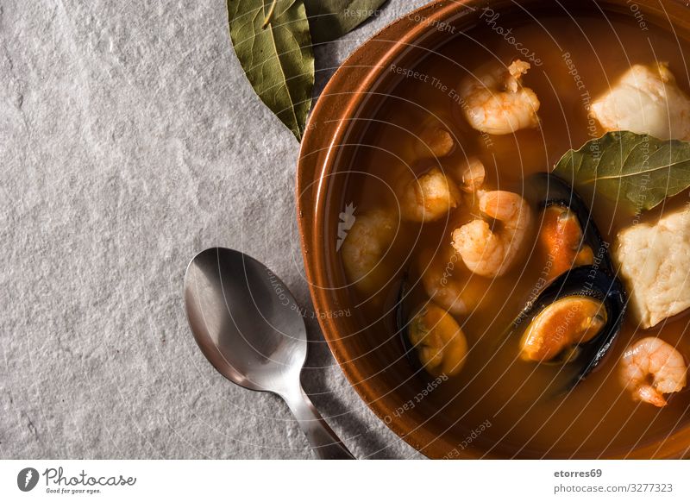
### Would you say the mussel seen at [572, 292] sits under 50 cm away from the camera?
yes

